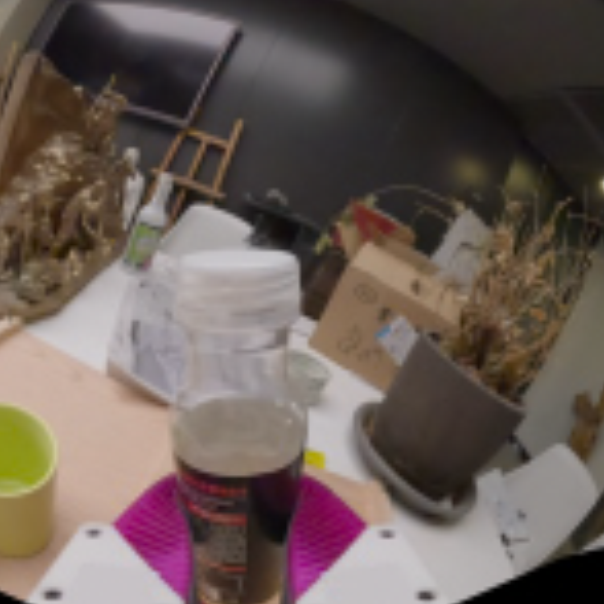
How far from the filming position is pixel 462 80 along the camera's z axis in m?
2.18

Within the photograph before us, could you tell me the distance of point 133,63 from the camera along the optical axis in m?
1.84

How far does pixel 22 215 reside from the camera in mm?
381

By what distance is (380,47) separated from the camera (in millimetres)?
2075

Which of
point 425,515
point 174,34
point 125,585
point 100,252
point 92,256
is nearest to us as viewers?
point 125,585

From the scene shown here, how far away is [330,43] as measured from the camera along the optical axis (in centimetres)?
204.4

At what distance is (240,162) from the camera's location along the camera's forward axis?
2241mm

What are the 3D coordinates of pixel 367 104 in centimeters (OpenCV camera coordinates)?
(50.6, -137.5, 220.5)

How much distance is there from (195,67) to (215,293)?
249.0cm

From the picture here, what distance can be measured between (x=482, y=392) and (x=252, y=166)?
217.8 centimetres

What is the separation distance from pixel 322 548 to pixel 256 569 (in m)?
0.05

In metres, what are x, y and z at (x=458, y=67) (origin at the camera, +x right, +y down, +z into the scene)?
(1.324, -1.866, 2.147)

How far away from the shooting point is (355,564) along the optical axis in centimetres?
7.6

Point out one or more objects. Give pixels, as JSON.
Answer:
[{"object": "clear bottle", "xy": [236, 404]}]

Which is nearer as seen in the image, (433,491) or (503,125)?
(433,491)

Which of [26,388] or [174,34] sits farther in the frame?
[174,34]

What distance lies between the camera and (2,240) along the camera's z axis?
37.4 cm

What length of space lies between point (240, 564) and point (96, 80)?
9.048ft
